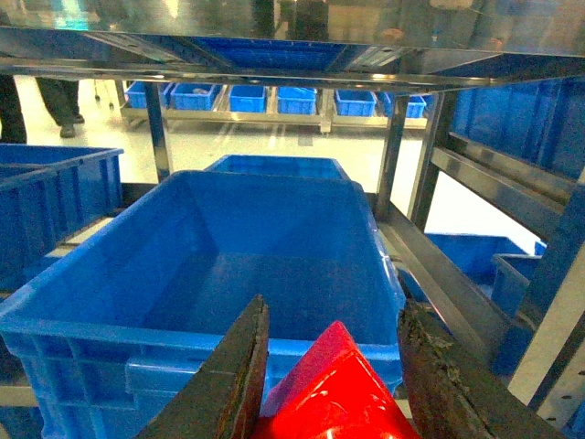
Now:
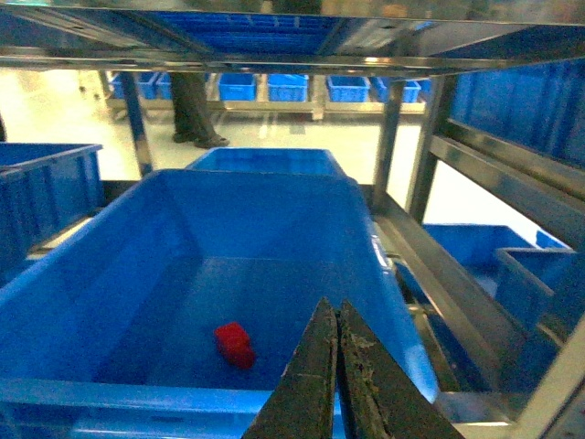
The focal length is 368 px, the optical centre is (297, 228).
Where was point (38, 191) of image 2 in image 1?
[66, 189]
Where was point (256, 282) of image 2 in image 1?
[266, 276]
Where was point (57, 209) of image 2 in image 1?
[81, 208]
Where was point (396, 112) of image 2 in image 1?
[400, 126]
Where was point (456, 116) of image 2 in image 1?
[457, 130]
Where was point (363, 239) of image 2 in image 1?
[365, 234]
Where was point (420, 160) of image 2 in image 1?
[423, 171]
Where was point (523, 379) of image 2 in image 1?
[506, 360]
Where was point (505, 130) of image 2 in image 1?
[502, 143]
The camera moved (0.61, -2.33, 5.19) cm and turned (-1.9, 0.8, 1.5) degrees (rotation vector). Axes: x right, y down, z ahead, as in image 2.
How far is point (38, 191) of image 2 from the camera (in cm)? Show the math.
In image 1: (66, 189)
Lens distortion: small
With the camera's turn undone = (66, 189) rotated by (1.9, -0.8, -1.5) degrees = (57, 182)
Parallax in x = 57 − 38 = 19 px
Pixels from centre = 57 − 297 = -240 px
Depth = (focal length × move right − pixels from centre × move ahead) / parallax = (368 × 0.61 − (-240) × 5.19) / 19 = (224.48 − (-1245.6)) / 19 = 1470.08 / 19 = 77.4 cm
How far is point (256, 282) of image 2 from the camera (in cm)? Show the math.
In image 1: (266, 276)
Lens distortion: small
With the camera's turn undone = (266, 276) rotated by (1.9, -0.8, -1.5) degrees = (262, 265)
Parallax in y = 265 − 282 = -17 px
Pixels from centre = 265 − 228 = 37 px
Depth = (focal length × move down − pixels from centre × move ahead) / parallax = (368 × (-2.33) − 37 × 5.19) / (-17) = (-857.44 − 192.03) / (-17) = -1049.47 / (-17) = 61.7 cm
